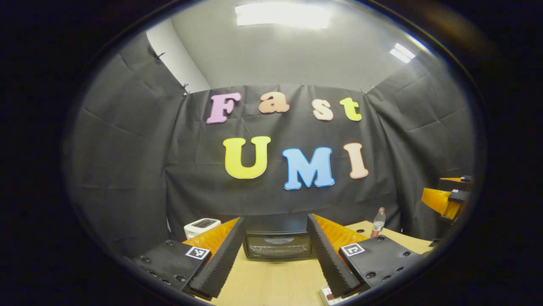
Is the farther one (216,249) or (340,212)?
(340,212)

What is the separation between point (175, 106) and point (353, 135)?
5.577 ft

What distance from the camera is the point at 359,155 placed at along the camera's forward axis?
3.162 ft

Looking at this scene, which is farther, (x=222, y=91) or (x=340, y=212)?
(x=222, y=91)

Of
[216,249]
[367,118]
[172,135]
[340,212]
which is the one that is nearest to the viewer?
[216,249]

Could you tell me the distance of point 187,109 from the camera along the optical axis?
3.564 feet

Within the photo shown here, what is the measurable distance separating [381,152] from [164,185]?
1.867 m

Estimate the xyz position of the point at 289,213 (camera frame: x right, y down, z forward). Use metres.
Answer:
(0.124, 0.466, 0.866)

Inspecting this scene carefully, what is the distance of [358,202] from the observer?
82.8 cm

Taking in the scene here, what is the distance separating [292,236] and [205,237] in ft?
1.611

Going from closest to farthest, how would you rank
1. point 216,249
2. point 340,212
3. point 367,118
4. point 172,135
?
point 216,249 → point 340,212 → point 172,135 → point 367,118

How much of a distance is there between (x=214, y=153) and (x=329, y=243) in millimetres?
1027

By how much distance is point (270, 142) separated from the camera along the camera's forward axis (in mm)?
1023

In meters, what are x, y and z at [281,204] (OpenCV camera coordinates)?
(0.069, 0.388, 0.884)

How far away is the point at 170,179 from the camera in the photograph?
33.18 inches

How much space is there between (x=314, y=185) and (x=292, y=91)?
1029 millimetres

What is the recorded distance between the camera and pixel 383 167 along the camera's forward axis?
88.9 centimetres

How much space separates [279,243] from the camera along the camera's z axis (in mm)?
451

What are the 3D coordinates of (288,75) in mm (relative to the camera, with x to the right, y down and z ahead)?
(323, -1777, 2237)

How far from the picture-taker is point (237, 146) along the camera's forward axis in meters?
1.001

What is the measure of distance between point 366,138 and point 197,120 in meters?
1.559

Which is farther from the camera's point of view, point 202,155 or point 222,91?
point 222,91

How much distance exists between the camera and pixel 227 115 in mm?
1118
